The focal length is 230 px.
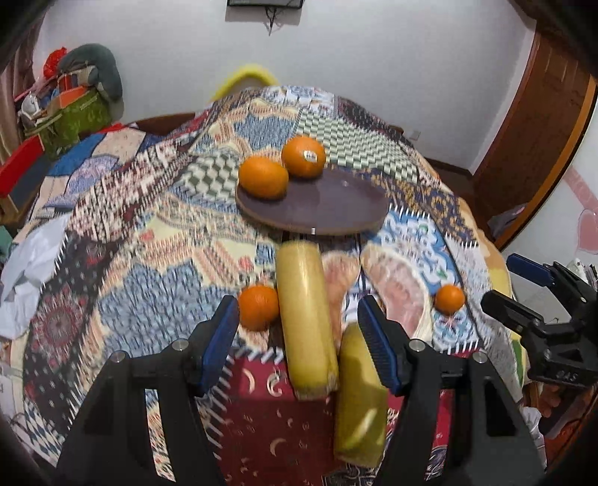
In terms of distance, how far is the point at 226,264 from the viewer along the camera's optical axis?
20.6 centimetres

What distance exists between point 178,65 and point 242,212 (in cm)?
136.1

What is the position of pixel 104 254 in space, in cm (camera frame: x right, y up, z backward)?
(-22.7, -1.6, -19.7)

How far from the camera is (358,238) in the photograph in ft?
0.843

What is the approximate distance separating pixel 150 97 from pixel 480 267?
172.4cm

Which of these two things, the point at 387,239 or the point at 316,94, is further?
the point at 316,94

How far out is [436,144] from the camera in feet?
5.230

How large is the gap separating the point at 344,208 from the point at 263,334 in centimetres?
18.3

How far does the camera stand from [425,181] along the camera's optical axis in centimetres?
41.9

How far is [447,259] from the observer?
0.828 ft

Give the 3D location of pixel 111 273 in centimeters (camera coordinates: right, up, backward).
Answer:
(-17.3, -2.9, -15.8)

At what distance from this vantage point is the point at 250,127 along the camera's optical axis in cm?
41.8

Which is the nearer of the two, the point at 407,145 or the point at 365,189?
the point at 365,189

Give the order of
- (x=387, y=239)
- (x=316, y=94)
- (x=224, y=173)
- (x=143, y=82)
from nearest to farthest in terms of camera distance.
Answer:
1. (x=387, y=239)
2. (x=224, y=173)
3. (x=316, y=94)
4. (x=143, y=82)

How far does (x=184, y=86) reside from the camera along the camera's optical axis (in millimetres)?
1035

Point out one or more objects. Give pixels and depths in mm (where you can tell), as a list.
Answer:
- wooden door (535, 142)
- dark round plate (329, 209): 282 mm
- sticker (311, 156): 309 mm
- patchwork cloth (150, 232): 197 mm

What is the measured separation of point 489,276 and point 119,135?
3.738 ft

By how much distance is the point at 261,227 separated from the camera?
24.6cm
